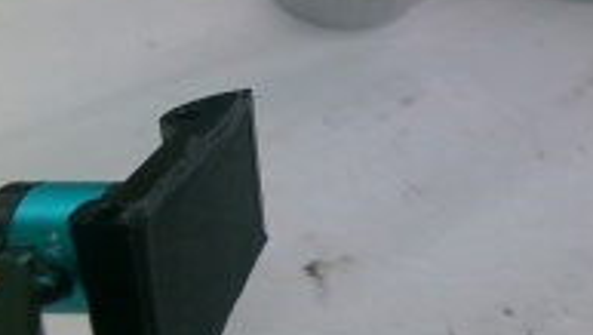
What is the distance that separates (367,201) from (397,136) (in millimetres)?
30

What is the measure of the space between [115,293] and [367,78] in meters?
0.172

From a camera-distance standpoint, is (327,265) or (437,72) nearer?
(327,265)

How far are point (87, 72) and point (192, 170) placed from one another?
165 mm

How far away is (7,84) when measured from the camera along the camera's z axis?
23.1 centimetres

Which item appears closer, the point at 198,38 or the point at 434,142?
the point at 434,142

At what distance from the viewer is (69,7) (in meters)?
0.261

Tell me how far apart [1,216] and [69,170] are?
122mm

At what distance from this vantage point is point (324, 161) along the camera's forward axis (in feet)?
0.682

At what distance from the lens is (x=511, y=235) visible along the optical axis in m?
0.187

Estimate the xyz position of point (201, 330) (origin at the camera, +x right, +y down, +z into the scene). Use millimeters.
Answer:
(-11, 20, 86)

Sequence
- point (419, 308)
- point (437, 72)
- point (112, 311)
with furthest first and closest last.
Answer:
point (437, 72) → point (419, 308) → point (112, 311)

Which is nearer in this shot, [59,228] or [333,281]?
[59,228]

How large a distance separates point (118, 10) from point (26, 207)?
7.41 inches

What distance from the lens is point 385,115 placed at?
22.2cm

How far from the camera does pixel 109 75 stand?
23.4cm

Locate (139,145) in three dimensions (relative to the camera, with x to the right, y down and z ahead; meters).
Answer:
(-0.045, -0.007, 0.212)

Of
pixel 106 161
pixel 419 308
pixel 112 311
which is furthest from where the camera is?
pixel 106 161

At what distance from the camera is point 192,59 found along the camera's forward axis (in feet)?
0.790

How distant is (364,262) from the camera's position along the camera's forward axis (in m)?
0.182

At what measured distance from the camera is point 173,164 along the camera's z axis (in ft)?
0.270

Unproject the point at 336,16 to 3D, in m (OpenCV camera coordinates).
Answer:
(0.016, -0.057, 0.253)

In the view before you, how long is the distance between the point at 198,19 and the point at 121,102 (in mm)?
50
